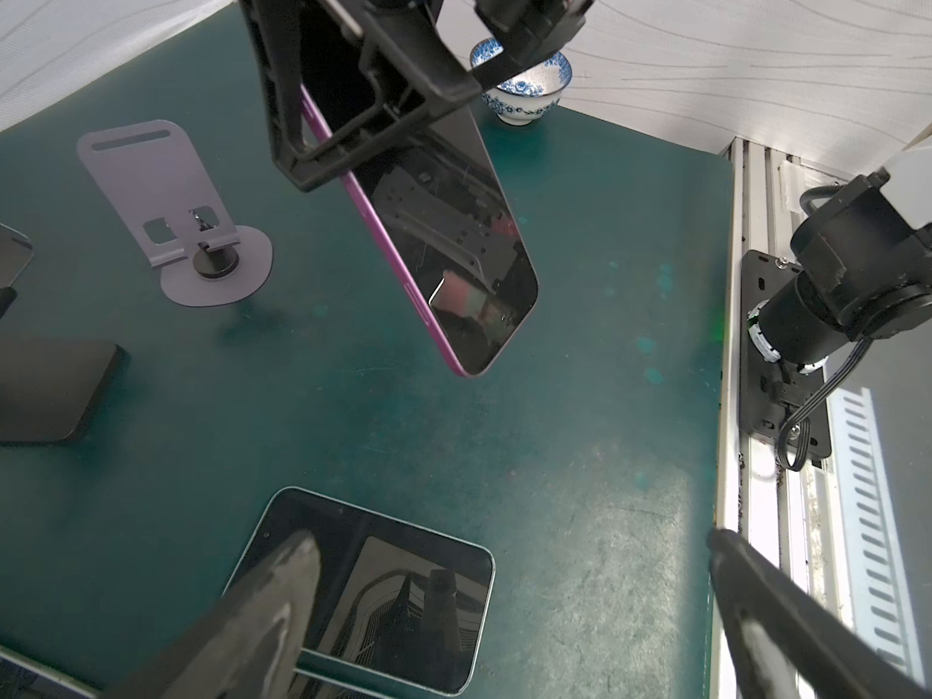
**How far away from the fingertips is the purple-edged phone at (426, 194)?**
approximately 12.2 centimetres

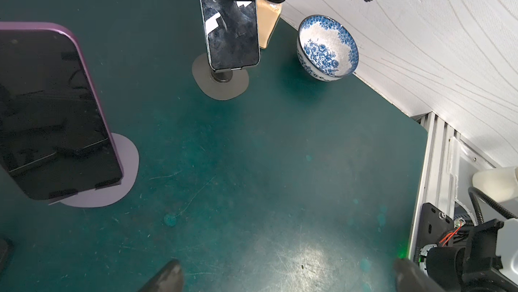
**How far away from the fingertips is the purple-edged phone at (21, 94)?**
approximately 19.9 centimetres

